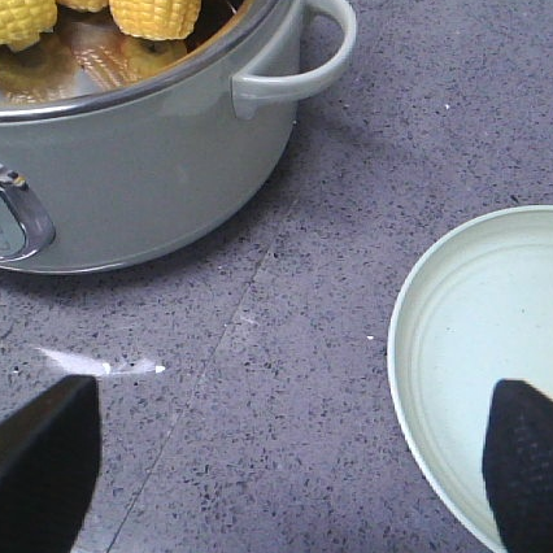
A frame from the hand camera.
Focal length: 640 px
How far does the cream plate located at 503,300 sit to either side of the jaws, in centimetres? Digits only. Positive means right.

11

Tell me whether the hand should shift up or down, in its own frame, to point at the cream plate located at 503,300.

down

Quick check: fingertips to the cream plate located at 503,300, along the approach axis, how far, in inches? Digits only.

9

